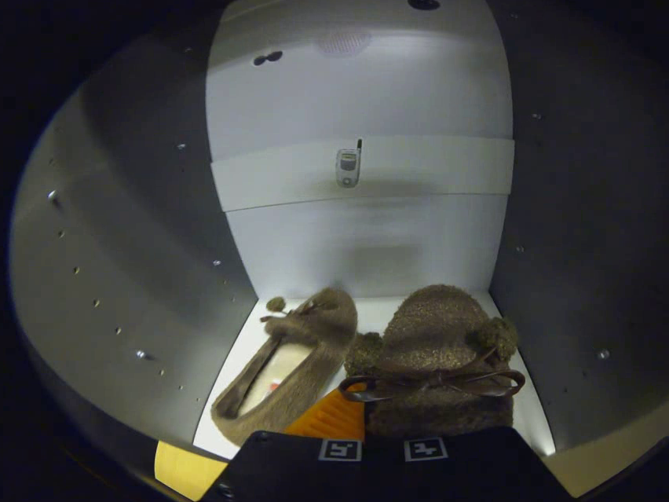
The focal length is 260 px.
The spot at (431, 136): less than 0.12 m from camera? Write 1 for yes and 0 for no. 0
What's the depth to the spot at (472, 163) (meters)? Maybe 0.216 m.
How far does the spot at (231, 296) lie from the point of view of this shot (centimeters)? Depth: 31.4 cm.
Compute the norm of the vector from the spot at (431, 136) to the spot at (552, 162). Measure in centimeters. I get 11.8 cm.
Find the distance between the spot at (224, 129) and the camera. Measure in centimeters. About 24.5 cm from the camera.
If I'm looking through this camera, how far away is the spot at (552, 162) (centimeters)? It's roughly 13.5 cm from the lens.
